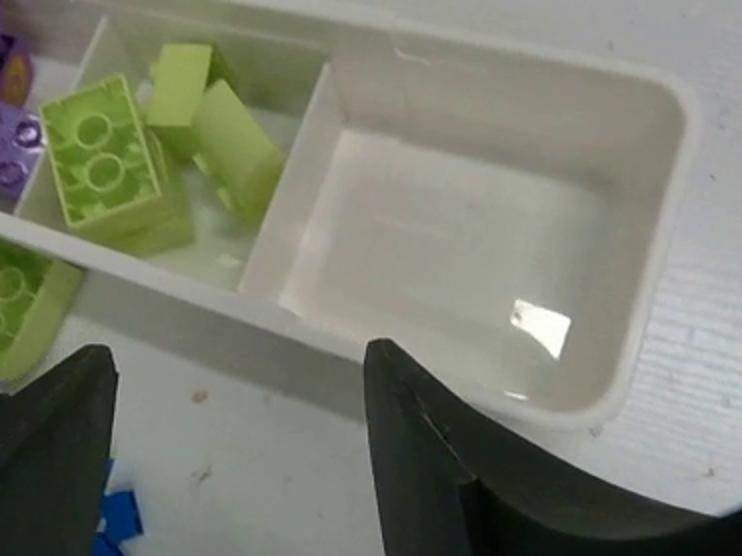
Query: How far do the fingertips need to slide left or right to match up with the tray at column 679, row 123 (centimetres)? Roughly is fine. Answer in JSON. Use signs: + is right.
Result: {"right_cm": 11}
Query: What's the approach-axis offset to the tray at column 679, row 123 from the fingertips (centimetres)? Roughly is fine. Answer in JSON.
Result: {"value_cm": 7}
